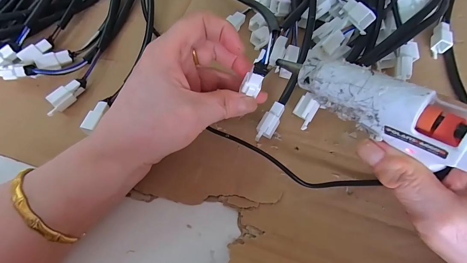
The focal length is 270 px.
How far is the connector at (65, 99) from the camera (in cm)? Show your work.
Edge pixels: (47, 113), (85, 86)
Actual size ≈ 4.3 cm
Size in the image = √((85 - 47)² + (113 - 86)²) = 47 px
Distance from the camera = focal length × actual size / size in the image = 270 × 4.3 / 47 = 24.7 cm
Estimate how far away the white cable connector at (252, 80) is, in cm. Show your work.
Edge pixels: (261, 62), (247, 95)
Actual size ≈ 2.7 cm
Size in the image = √((261 - 247)² + (95 - 62)²) = 36 px
Distance from the camera = focal length × actual size / size in the image = 270 × 2.7 / 36 = 20.2 cm
